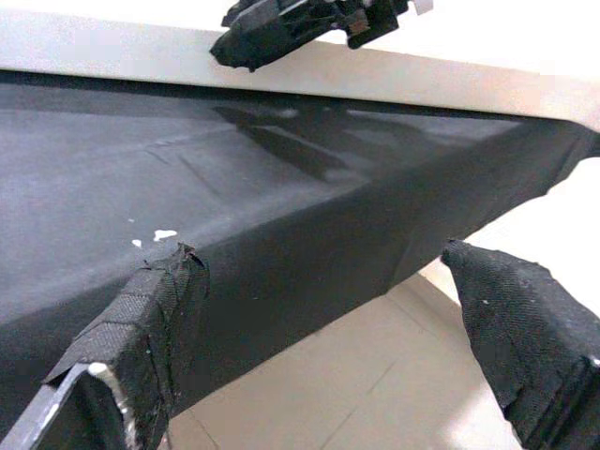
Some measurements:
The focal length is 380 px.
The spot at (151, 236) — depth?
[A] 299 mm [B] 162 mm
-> [B]
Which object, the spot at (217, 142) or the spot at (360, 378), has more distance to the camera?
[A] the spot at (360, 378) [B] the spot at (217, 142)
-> [A]
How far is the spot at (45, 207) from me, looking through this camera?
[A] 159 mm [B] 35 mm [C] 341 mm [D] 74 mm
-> [A]
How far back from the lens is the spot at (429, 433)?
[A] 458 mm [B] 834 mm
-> [B]
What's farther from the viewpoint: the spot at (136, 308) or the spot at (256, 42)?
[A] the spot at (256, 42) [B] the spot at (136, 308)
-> [A]
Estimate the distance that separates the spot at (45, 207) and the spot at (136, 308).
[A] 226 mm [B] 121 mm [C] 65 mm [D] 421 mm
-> [B]
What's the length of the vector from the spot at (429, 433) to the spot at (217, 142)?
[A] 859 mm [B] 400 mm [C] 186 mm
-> [A]
